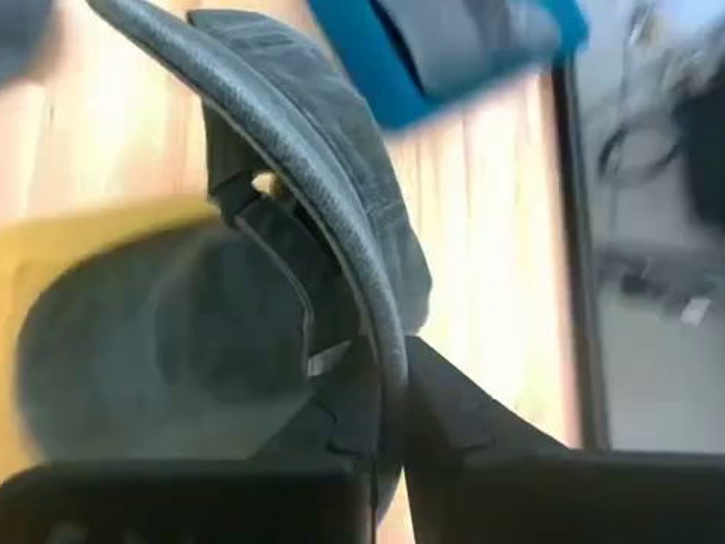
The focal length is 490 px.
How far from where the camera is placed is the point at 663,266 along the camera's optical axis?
4.620 ft

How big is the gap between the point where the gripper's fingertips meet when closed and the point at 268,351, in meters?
0.194

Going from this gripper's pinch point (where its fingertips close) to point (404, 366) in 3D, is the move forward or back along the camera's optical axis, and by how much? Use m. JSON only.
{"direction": "back", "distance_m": 0.021}

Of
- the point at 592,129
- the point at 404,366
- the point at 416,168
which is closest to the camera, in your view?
the point at 404,366

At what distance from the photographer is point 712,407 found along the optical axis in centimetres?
213.4

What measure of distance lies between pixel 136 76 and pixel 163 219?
108 mm

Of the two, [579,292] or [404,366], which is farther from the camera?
[579,292]

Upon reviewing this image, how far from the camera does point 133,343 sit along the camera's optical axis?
29.4 centimetres

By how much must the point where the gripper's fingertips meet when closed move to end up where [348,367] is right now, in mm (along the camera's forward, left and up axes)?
(-23, 7, 2)

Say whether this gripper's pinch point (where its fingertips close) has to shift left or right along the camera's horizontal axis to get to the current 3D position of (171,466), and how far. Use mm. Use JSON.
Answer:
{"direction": "left", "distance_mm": 18}

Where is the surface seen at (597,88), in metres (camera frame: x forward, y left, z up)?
(2.104, -0.985, 0.771)

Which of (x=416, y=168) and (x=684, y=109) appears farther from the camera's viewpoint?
(x=684, y=109)

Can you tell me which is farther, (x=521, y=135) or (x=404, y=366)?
(x=521, y=135)

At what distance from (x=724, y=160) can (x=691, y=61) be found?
26.22 inches

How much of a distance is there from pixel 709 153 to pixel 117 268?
8.418 ft

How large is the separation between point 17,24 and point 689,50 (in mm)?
3050

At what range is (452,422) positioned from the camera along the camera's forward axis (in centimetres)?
6.8

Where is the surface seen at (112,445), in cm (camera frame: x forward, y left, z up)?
(27.9, 14.7, -10.2)

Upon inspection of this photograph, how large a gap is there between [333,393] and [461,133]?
446mm

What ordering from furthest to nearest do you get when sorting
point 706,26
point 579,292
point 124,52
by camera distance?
point 706,26
point 579,292
point 124,52

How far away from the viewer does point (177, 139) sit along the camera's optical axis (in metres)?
0.348

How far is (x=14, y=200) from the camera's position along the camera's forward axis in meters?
0.293

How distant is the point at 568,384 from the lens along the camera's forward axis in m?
0.486

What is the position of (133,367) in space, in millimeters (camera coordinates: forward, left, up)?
(291, 140, -59)

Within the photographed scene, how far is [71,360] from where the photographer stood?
0.938ft

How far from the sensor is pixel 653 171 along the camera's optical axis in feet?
6.887

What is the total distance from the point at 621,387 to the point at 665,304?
675 millimetres
